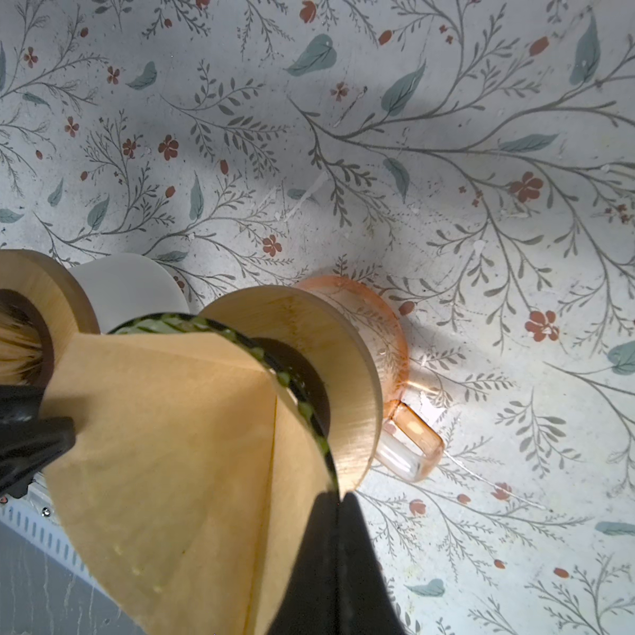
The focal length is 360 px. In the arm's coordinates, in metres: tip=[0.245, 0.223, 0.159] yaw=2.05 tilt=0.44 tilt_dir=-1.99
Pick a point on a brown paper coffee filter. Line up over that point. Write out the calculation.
Brown paper coffee filter: pixel (188, 481)
Spot straight below the gripper: (370, 427)
Error right in the image ≈ -0.063 m
Error up in the image ≈ -0.015 m
Image right, in the arm's axes = (cos(yaw), sin(yaw)) = (cos(2.05), sin(2.05)) = (-0.461, 0.887)
Image up, in the arm's axes = (-sin(yaw), cos(yaw)) = (-0.887, -0.461)
Move = error right · image right + error up · image up = -0.063 · (-0.461, 0.887) + (-0.015) · (-0.887, -0.461) = (0.042, -0.049) m
Goal = tip + move = (0.245, 0.223) + (0.042, -0.049) = (0.287, 0.174) m
Length of the move = √(0.042² + (-0.049)²) = 0.065 m
Lined up to begin with (within 0.02 m)? 0.065 ≥ 0.02, so no
